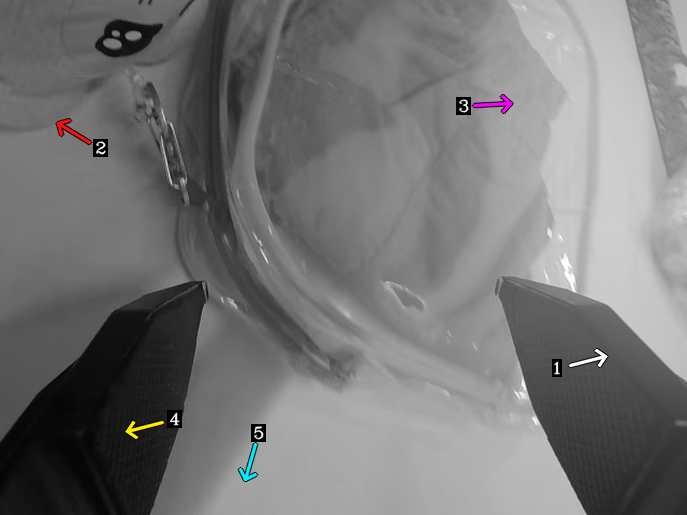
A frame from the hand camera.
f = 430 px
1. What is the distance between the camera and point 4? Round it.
6 centimetres
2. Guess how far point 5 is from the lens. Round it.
12 centimetres
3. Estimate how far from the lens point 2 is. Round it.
11 centimetres
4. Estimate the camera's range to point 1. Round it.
7 centimetres
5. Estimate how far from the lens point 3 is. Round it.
21 centimetres
